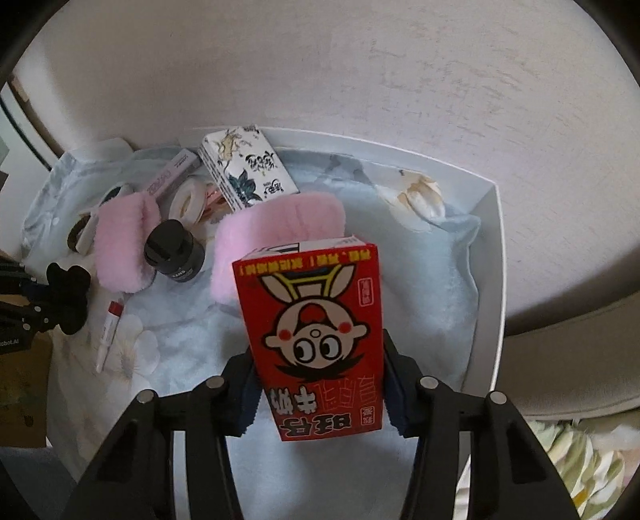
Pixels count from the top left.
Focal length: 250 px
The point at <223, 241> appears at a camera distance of 0.136 m.
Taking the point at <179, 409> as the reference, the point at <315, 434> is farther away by 0.028 m.
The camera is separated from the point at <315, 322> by 0.079 m.
